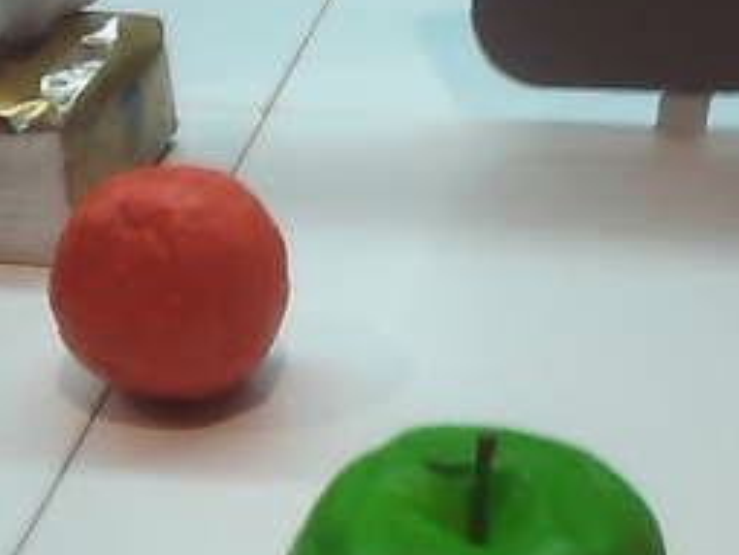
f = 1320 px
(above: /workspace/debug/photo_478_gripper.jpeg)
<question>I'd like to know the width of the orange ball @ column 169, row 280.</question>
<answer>around 2.8 in</answer>
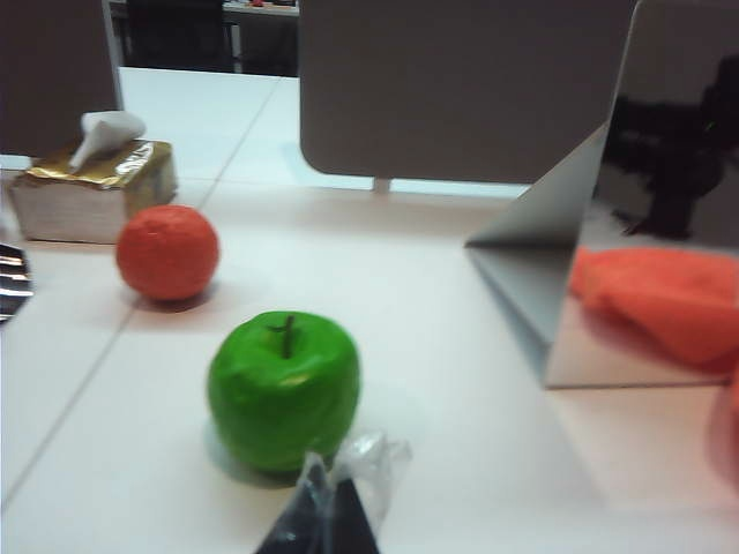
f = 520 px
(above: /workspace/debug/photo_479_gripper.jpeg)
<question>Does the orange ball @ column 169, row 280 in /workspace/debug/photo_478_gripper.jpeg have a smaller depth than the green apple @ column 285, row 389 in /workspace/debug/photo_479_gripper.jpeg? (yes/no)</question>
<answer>no</answer>
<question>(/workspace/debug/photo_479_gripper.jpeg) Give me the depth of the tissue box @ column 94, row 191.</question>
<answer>around 18.0 in</answer>
